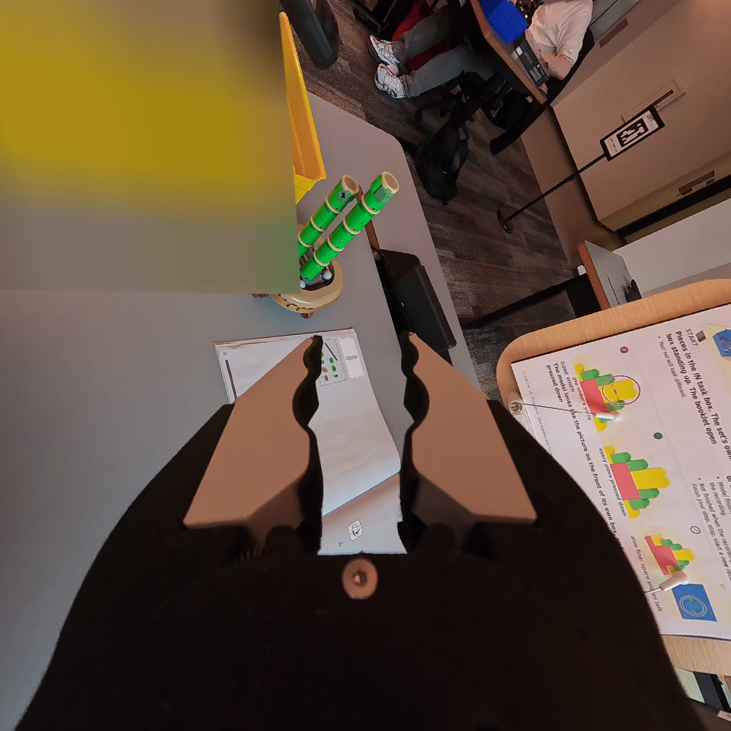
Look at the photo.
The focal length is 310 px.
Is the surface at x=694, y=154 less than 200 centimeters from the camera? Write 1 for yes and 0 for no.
0
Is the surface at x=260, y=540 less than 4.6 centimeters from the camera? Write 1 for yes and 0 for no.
0
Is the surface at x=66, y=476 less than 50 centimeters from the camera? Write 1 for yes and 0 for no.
1
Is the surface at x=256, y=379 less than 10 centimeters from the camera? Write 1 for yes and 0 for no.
0
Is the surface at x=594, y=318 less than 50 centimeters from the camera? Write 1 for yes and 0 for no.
1
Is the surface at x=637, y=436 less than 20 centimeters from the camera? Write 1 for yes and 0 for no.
0
